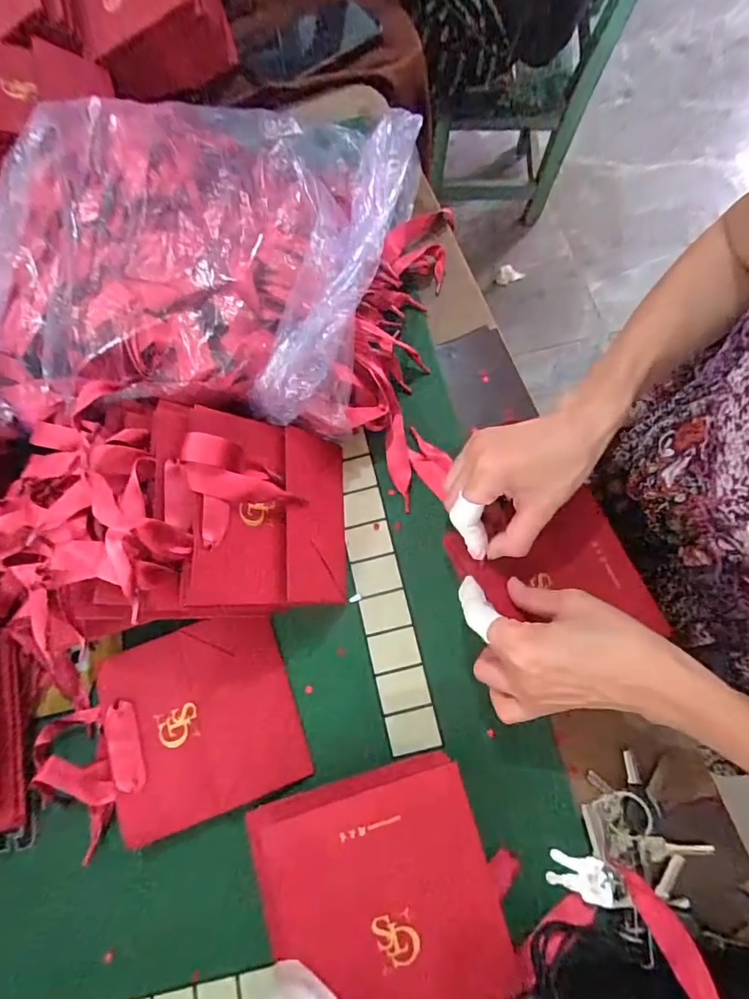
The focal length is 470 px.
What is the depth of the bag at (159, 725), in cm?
36.7
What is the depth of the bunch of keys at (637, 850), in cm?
33.3
